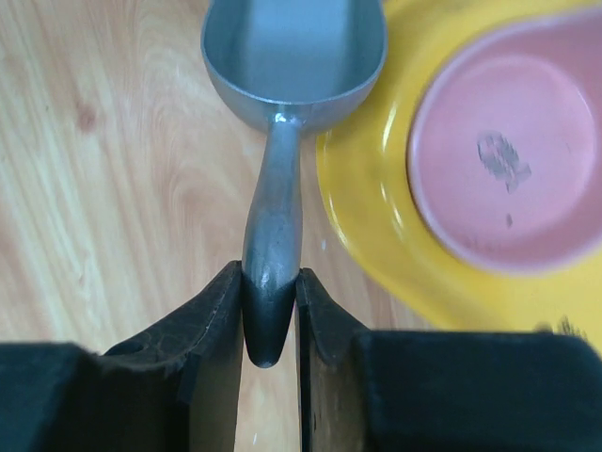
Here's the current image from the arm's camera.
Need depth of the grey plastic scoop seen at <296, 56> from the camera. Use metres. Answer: ~0.184 metres.
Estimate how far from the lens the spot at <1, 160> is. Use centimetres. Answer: ~23.3 centimetres.
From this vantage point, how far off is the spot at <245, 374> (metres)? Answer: ~0.273 metres.
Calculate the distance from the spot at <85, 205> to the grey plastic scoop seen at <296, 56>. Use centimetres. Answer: ~15.7 centimetres.
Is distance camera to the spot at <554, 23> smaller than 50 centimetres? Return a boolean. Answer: True
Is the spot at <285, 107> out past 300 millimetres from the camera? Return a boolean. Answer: False
